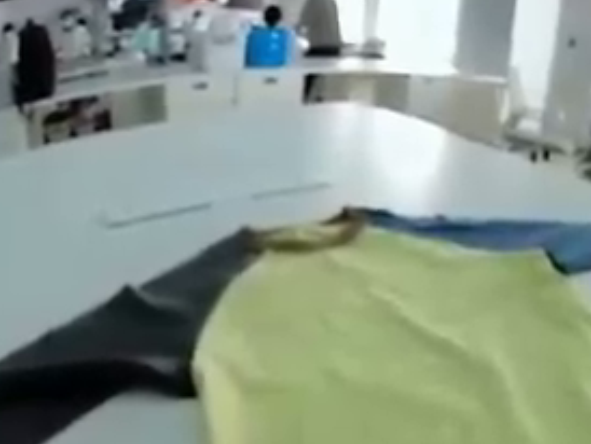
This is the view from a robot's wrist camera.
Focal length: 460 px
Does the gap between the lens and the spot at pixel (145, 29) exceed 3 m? yes
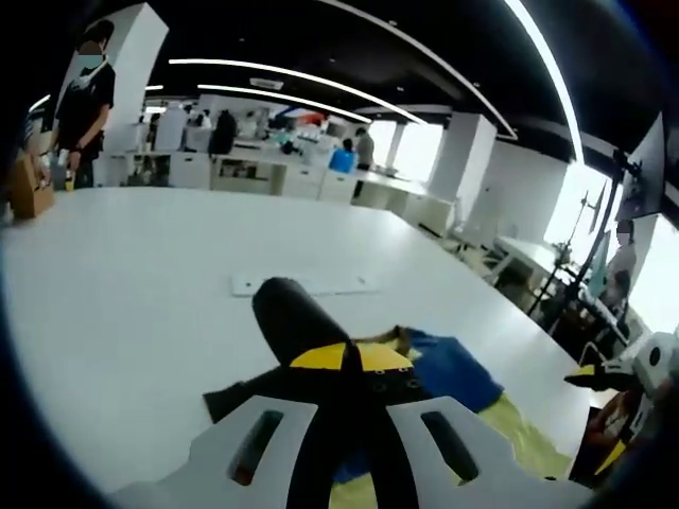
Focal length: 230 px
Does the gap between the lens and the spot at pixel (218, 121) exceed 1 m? yes
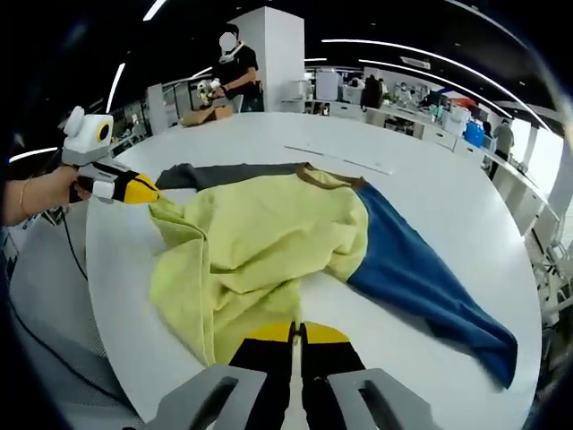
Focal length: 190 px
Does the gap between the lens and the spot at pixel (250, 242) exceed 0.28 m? no
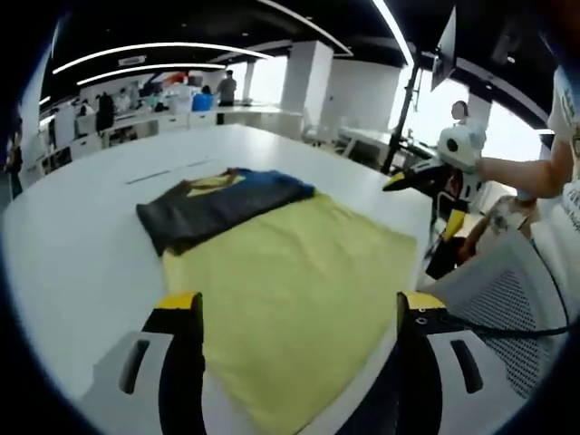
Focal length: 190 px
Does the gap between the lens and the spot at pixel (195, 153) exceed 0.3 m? yes
